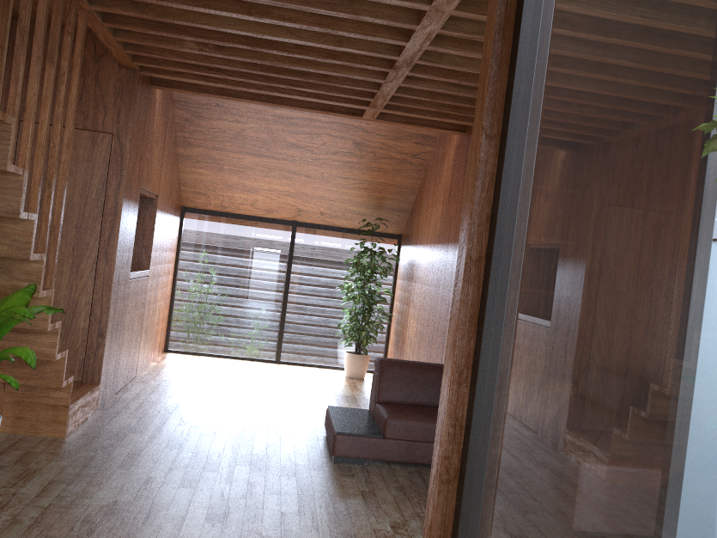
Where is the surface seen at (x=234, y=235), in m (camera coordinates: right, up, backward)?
(-1.33, 0.36, -8.25)

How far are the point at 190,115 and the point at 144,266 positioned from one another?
4.70 feet

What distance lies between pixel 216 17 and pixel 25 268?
1542mm

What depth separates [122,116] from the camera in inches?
203

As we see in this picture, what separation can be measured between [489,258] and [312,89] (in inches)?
131

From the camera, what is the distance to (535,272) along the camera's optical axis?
1.72 metres

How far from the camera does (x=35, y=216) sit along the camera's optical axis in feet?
11.2

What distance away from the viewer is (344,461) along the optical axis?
4.55m

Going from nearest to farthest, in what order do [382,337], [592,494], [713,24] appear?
[713,24] < [592,494] < [382,337]

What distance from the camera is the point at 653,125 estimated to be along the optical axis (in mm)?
1228

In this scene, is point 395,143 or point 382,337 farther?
point 382,337

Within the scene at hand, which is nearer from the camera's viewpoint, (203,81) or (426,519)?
(426,519)

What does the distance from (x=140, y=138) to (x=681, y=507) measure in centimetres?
506

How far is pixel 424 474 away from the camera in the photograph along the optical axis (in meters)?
4.50

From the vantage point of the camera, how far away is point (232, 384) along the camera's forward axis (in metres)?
6.73

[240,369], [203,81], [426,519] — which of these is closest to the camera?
[426,519]

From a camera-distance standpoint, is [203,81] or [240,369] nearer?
[203,81]

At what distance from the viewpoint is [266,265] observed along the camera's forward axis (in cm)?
830

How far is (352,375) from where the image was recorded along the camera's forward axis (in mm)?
7854

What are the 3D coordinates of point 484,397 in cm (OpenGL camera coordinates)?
(33, -34, -199)

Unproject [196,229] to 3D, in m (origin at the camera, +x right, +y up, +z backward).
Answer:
(-1.73, 0.43, -8.22)

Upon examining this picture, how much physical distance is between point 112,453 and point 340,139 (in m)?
3.79

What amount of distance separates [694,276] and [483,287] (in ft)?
3.27
